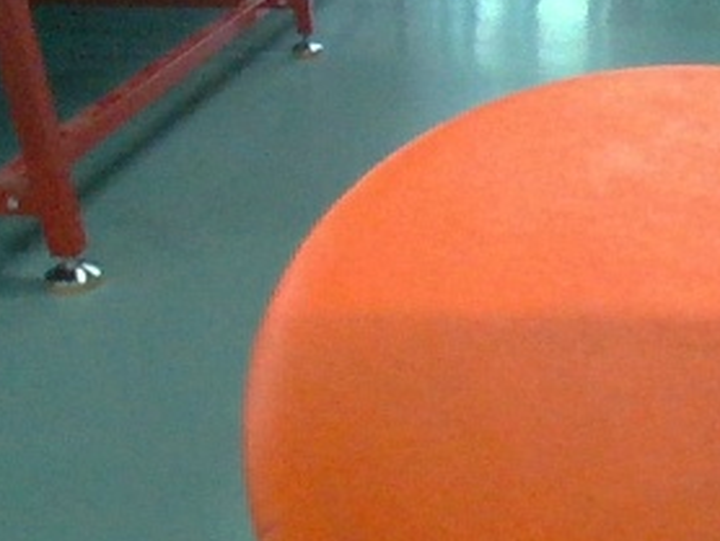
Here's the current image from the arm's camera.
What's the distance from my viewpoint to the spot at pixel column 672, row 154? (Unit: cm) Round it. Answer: 7 centimetres
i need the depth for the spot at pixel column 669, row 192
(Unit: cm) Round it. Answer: 7 centimetres
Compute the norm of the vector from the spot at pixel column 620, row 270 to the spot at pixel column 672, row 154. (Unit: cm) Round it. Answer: 1 centimetre
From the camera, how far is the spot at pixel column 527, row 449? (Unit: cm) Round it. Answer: 6 centimetres
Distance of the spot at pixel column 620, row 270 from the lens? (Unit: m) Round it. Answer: 0.07 metres
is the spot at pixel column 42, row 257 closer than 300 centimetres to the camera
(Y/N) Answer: Y
